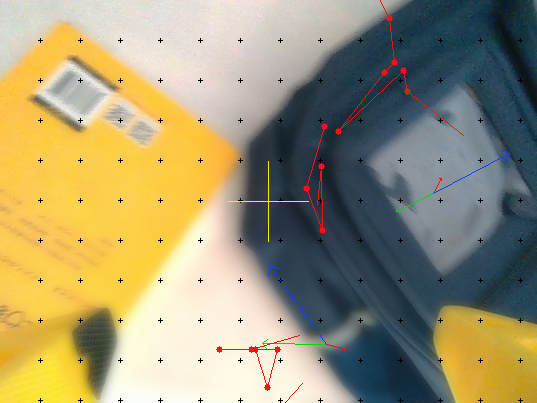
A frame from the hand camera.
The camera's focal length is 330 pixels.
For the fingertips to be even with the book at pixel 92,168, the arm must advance 0.12 metres.
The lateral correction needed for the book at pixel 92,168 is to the left.
